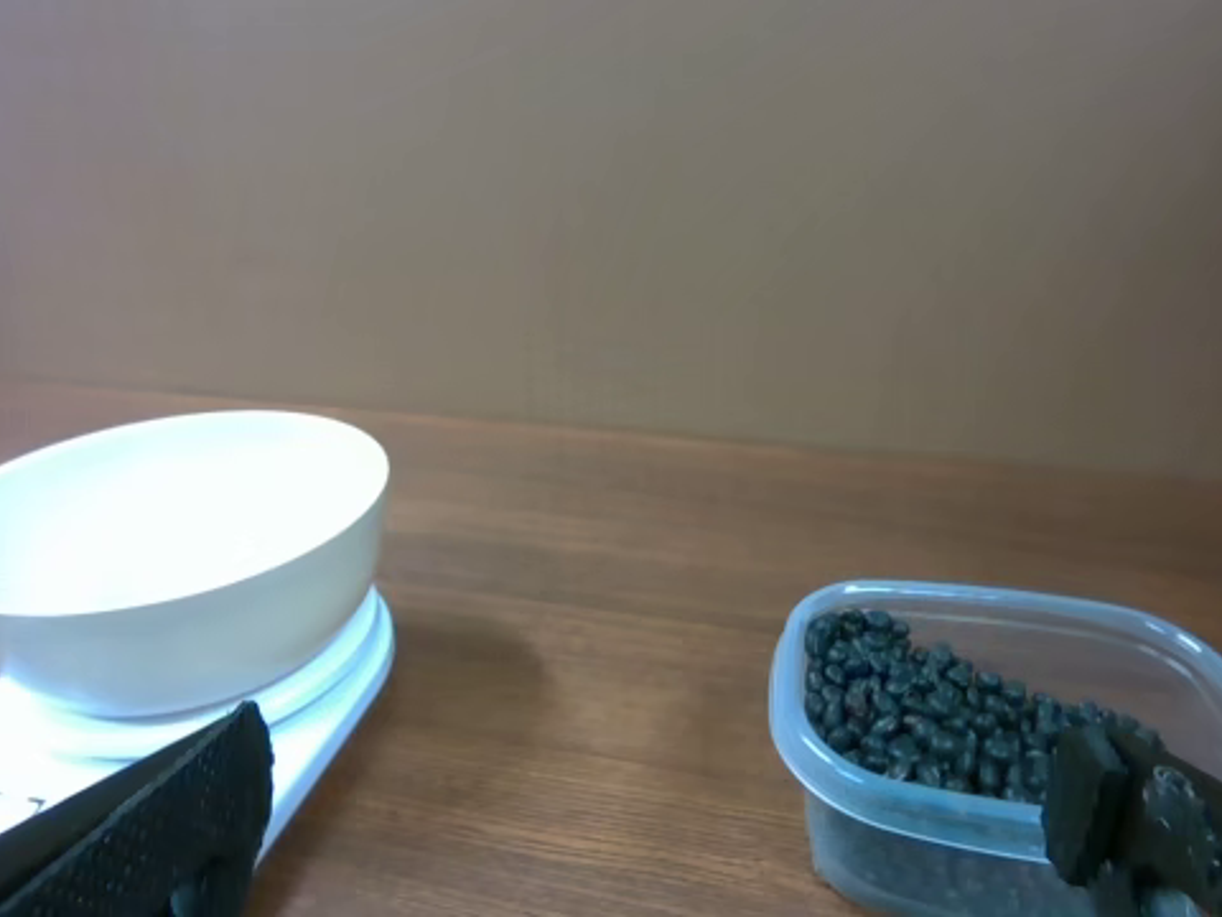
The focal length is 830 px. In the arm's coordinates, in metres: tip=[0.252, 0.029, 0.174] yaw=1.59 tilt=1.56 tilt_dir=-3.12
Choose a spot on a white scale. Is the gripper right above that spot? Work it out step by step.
White scale: pixel (11, 752)
Spot straight below the gripper: below the picture
Offset right in the picture ≈ -0.245 m
Offset up in the picture ≈ 0.158 m
Picture right, in the arm's axes = (cos(yaw), sin(yaw)) = (cos(1.59), sin(1.59)) = (-0.019, 1.000)
Picture up, in the arm's axes = (-sin(yaw), cos(yaw)) = (-1.000, -0.019)
Move = offset right × picture right + offset up × picture up = -0.245 × (-0.019, 1.000) + 0.158 × (-1.000, -0.019) = (-0.153, -0.248) m
Goal = tip + move = (0.252, 0.029) + (-0.153, -0.248) = (0.099, -0.219) m
Length of the move = √((-0.153)² + (-0.248)²) = 0.291 m
Lined up (within 0.02 m)? 0.291 ≥ 0.02, so no
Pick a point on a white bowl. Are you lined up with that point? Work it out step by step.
White bowl: pixel (141, 569)
Spot straight below the gripper: below the picture
Offset right in the picture ≈ -0.244 m
Offset up in the picture ≈ 0.249 m
Picture right, in the arm's axes = (cos(yaw), sin(yaw)) = (cos(1.59), sin(1.59)) = (-0.019, 1.000)
Picture up, in the arm's axes = (-sin(yaw), cos(yaw)) = (-1.000, -0.019)
Move = offset right × picture right + offset up × picture up = -0.244 × (-0.019, 1.000) + 0.249 × (-1.000, -0.019) = (-0.244, -0.249) m
Goal = tip + move = (0.252, 0.029) + (-0.244, -0.249) = (0.008, -0.220) m
Length of the move = √((-0.244)² + (-0.249)²) = 0.349 m
Lined up (within 0.02 m)? 0.349 ≥ 0.02, so no
